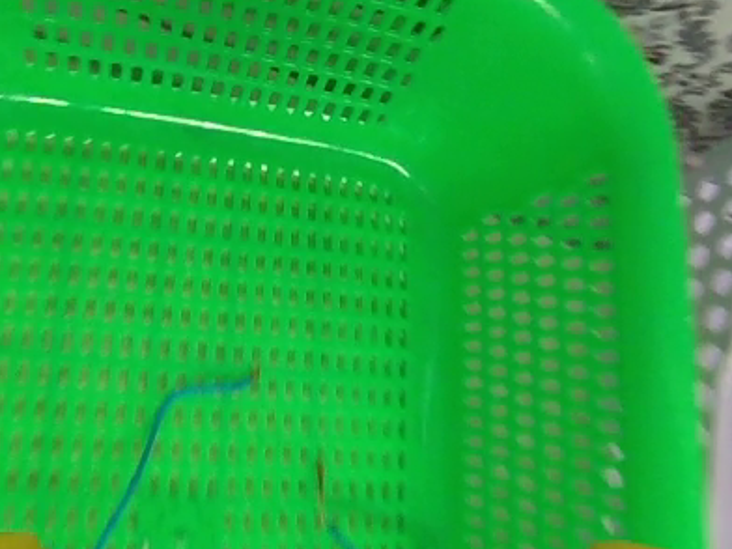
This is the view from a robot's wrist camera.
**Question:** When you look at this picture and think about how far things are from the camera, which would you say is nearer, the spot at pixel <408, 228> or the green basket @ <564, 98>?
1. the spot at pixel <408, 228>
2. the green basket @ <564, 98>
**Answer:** 2

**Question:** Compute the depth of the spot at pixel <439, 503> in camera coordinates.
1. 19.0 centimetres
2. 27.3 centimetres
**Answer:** 2

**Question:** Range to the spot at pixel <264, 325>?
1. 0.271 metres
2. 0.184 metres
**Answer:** 1

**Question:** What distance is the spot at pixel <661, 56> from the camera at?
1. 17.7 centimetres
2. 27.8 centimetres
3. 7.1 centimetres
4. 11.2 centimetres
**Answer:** 2

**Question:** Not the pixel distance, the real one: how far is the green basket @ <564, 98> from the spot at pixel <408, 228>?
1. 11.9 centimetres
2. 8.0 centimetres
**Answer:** 2

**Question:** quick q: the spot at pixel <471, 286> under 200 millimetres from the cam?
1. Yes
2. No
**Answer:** 2

